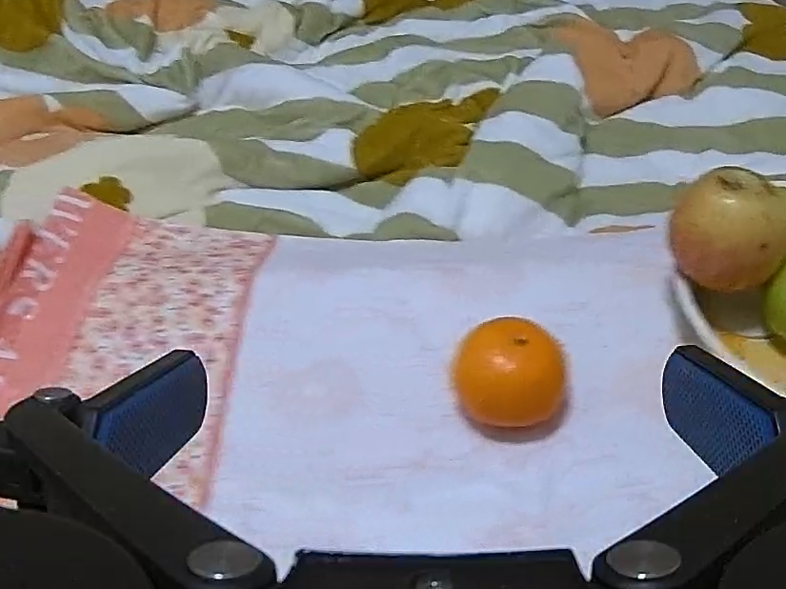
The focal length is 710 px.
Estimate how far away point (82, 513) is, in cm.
7.0
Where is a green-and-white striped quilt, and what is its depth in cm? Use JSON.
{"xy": [320, 91], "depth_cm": 96.2}
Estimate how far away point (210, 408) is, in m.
0.373
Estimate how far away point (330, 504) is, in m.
0.327
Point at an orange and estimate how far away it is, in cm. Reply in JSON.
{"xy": [511, 365], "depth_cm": 34.3}
